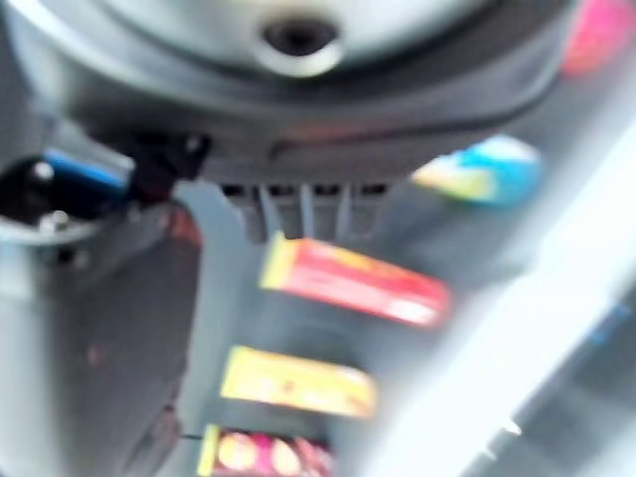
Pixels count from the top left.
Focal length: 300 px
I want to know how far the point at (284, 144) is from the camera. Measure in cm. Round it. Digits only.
6

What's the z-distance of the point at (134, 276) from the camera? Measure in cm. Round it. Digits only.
6

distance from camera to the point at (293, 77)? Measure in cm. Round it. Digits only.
5

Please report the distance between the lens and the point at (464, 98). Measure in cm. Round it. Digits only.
5

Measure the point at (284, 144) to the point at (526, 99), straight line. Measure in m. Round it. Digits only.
0.04

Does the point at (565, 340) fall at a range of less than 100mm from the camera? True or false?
false

